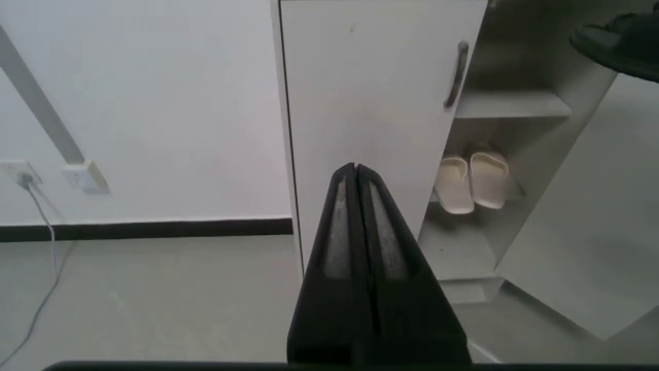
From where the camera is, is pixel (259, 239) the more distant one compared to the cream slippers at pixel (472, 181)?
Yes.
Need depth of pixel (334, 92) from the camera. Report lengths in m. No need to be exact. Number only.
0.45
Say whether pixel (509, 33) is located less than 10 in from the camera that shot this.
No.
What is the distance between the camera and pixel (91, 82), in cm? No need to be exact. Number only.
71
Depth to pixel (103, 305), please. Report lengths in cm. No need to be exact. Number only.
90
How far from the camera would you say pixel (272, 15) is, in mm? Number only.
371
